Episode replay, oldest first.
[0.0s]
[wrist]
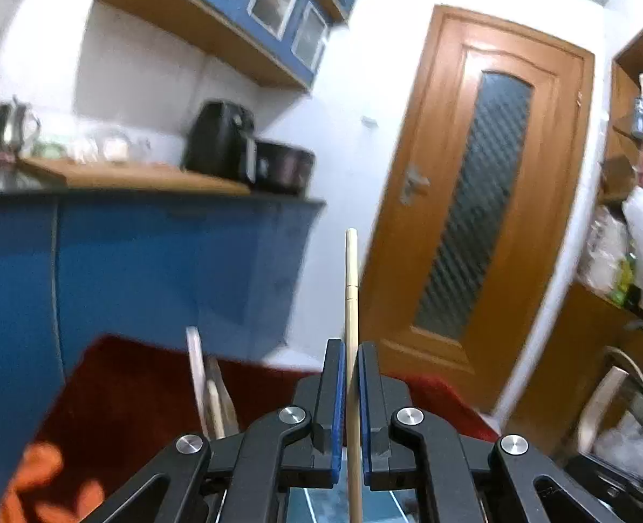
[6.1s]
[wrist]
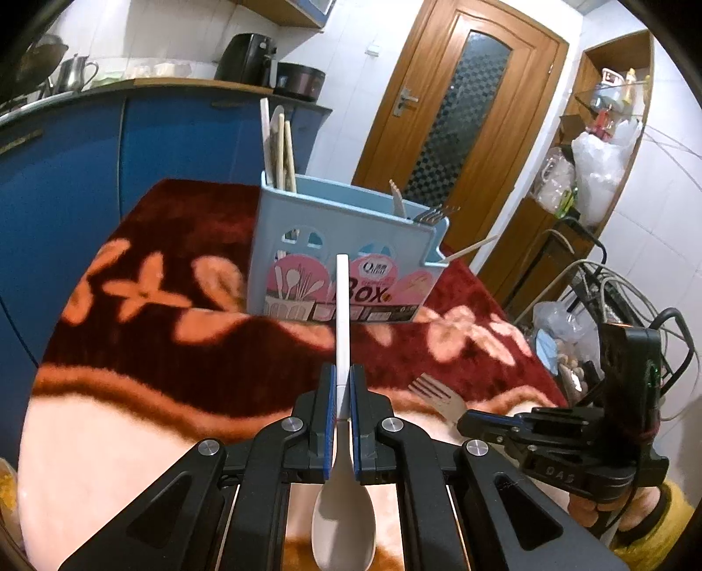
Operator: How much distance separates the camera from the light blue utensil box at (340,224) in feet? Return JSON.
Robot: {"value_ft": 0.6}
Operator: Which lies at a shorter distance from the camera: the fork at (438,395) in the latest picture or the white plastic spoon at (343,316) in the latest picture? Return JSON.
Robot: {"value": "white plastic spoon"}
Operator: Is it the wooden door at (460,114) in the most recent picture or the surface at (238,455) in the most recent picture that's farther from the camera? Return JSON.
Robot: {"value": "wooden door at (460,114) in the most recent picture"}
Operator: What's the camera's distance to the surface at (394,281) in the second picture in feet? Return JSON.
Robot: {"value_ft": 0.8}
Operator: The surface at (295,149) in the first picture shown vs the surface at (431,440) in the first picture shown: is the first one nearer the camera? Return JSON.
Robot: {"value": false}
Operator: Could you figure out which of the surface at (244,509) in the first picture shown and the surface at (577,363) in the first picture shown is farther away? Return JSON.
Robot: {"value": "surface at (577,363) in the first picture shown"}
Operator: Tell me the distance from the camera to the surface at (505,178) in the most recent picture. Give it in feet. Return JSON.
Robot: {"value_ft": 4.0}
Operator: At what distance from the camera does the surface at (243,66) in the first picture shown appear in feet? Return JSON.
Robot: {"value_ft": 4.2}
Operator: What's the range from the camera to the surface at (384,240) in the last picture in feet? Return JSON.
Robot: {"value_ft": 0.7}
